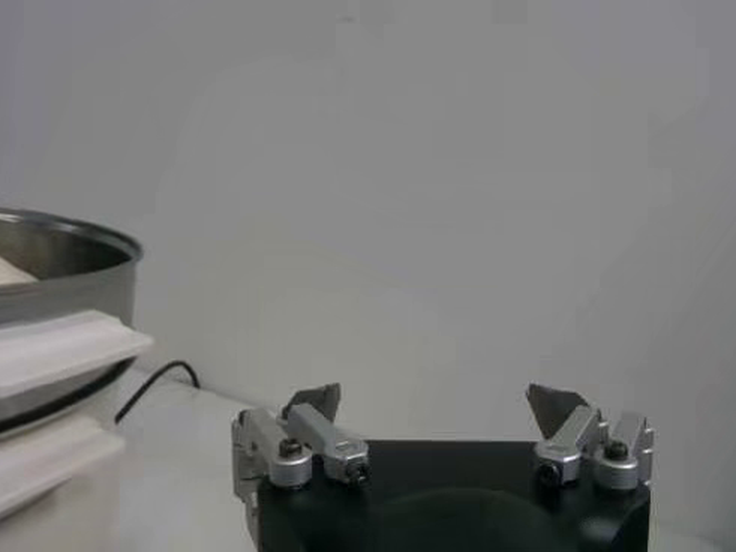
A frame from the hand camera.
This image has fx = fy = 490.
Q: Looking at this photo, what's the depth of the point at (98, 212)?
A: I'd estimate 67.5 cm.
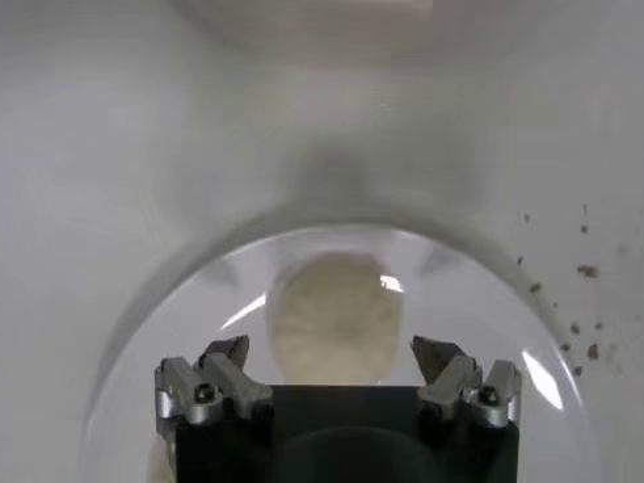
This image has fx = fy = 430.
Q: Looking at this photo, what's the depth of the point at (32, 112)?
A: I'd estimate 28.7 cm.
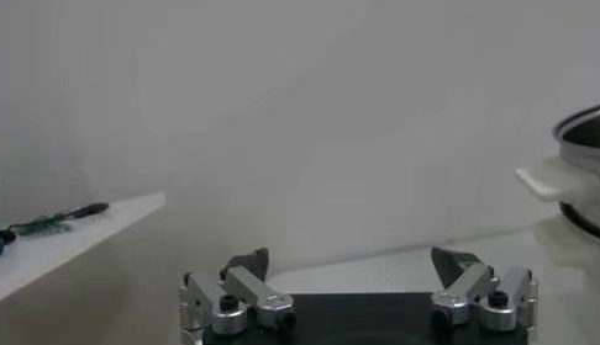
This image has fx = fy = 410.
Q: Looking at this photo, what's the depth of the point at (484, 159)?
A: I'd estimate 65.1 cm.
